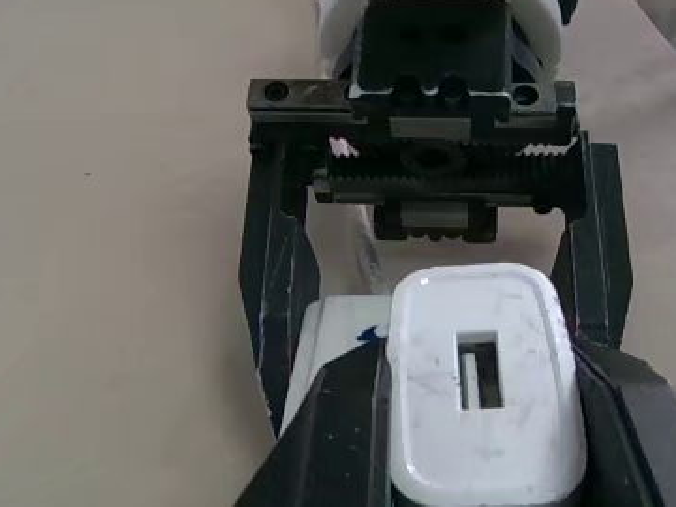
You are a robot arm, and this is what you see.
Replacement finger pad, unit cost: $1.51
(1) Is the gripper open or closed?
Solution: Closed around something
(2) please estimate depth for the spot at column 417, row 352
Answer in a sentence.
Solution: Looking through the camera, the spot at column 417, row 352 is about 9.2 cm away.
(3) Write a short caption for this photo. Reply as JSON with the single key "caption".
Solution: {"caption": "A black robot gripper above a plain beige surface"}
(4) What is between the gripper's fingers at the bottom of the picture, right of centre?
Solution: It is a white, rounded rectangular piece with a small rectangular slot in it.
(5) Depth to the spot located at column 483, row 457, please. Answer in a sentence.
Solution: Looking through the camera, the spot located at column 483, row 457 is about 7.8 cm away.
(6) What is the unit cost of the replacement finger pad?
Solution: $1.51
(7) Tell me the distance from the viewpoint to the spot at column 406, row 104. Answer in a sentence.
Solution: The range from the camera to the spot at column 406, row 104 is 14.7 cm.
